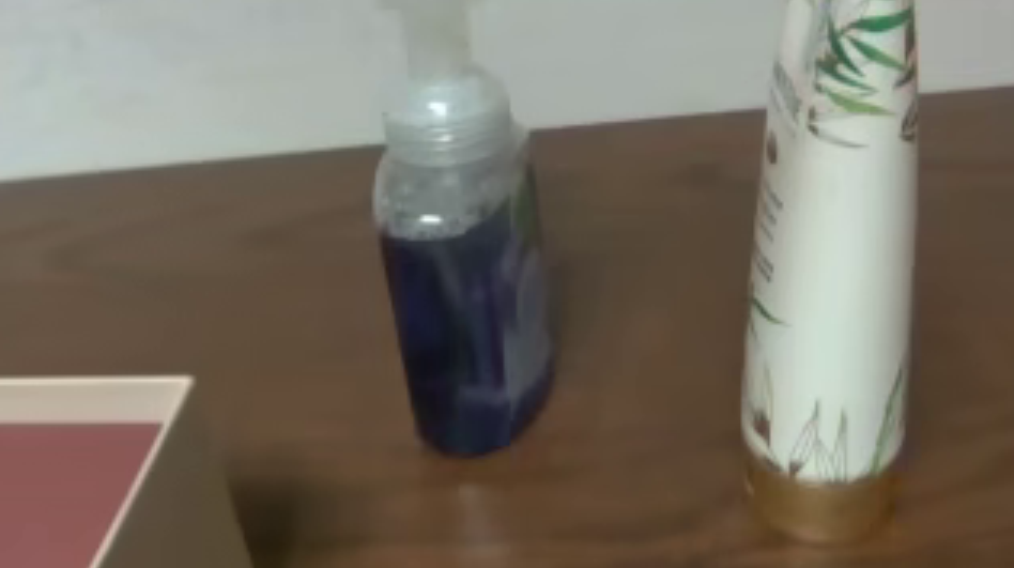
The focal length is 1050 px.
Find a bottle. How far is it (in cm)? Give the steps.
Position in the image: (457, 197)
Opposite edges: (373, 214), (534, 182)
Size in pixels = sqrt((534 - 373)**2 + (214 - 182)**2) = 164 px
Physical size ~ 5.5 cm
Distance from the camera = focal length * physical size / size in pixels = 1050 * 5.5 / 164 = 35.2 cm
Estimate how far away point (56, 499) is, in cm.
27.7
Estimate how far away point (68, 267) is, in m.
0.524
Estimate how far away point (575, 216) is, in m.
0.516
